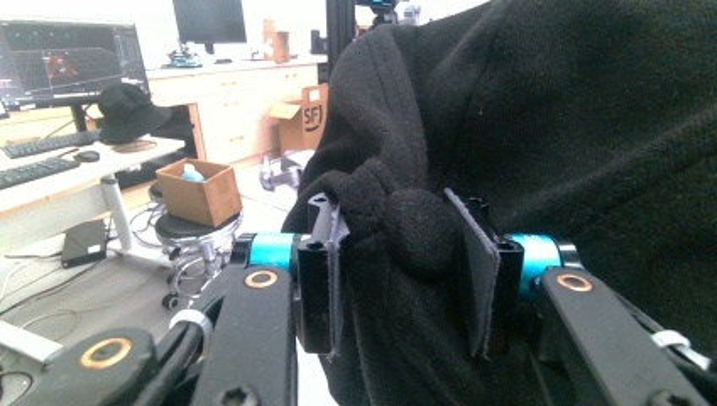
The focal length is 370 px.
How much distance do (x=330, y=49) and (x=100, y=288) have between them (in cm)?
148.0

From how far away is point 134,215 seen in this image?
2357mm

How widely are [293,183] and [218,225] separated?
1.171 meters

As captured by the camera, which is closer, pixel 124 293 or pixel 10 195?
pixel 10 195

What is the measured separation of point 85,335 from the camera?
4.615ft

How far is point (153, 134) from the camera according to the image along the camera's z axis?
245.6 centimetres

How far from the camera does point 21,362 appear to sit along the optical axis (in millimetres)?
1282

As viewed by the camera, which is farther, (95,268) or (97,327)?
(95,268)

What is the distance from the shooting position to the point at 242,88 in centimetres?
291.9

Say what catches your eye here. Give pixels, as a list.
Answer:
- black garment [423,229]

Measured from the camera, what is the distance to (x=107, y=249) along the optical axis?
6.280 ft

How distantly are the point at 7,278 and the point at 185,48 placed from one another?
1.852 metres

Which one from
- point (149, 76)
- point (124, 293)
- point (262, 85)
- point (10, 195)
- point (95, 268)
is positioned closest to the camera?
point (10, 195)

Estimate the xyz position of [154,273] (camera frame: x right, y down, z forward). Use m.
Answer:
(-0.991, 0.341, 1.772)

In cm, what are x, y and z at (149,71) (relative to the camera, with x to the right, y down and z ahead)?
(-136.2, -85.4, 237.3)

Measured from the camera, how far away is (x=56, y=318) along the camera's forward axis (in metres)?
1.492

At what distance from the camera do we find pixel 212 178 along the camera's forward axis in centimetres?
126.2

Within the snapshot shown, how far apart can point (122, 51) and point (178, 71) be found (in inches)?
37.88
